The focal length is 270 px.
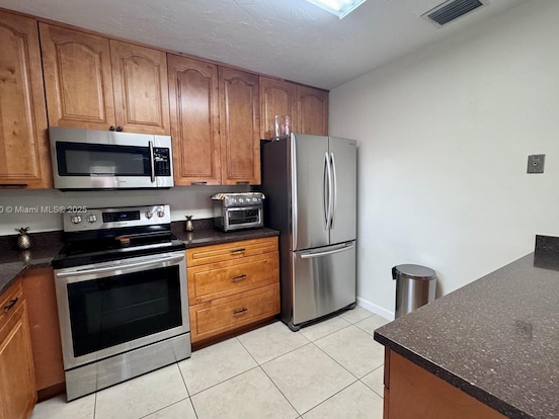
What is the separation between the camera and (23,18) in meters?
1.66

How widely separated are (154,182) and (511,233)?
2.55 meters

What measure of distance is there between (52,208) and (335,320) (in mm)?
2585

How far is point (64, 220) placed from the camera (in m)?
1.99

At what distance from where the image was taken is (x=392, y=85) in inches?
94.1

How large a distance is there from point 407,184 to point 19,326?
282 centimetres

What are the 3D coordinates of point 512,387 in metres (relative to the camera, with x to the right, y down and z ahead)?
(0.49, 0.37, 0.55)

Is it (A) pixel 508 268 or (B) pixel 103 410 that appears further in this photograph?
(B) pixel 103 410

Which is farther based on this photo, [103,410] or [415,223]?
[415,223]

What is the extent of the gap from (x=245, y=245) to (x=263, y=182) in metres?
0.70

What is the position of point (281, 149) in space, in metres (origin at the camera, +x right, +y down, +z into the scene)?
(0.02, -0.53, 2.35)

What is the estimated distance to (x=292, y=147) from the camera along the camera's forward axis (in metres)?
2.23

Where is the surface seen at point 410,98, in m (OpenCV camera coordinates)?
(1.12, -0.94, 2.26)

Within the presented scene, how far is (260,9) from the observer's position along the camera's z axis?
1633 millimetres

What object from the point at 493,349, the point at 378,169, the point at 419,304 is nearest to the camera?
the point at 493,349

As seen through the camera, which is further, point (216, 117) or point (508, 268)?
point (216, 117)

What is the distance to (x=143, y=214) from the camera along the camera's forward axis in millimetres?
2226

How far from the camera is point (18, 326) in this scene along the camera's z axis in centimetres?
144

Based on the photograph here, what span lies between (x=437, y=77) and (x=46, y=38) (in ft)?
9.06

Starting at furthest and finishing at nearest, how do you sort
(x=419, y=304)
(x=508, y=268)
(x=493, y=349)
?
(x=419, y=304)
(x=508, y=268)
(x=493, y=349)

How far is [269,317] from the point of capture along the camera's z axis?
2.51 m

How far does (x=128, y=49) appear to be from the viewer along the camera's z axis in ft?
6.49

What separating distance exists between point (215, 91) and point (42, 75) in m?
1.15
